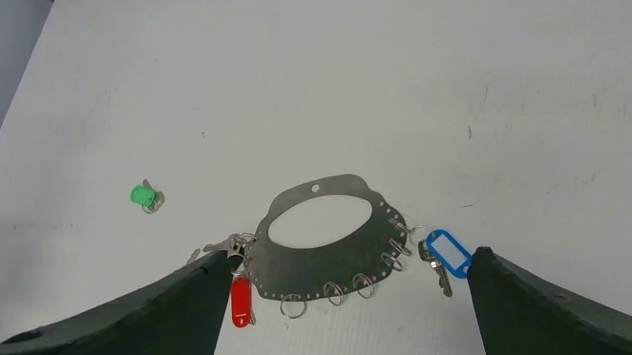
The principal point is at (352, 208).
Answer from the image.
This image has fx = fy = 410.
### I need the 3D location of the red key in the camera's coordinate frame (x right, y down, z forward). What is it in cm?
[-11.4, 7.8, 41.9]

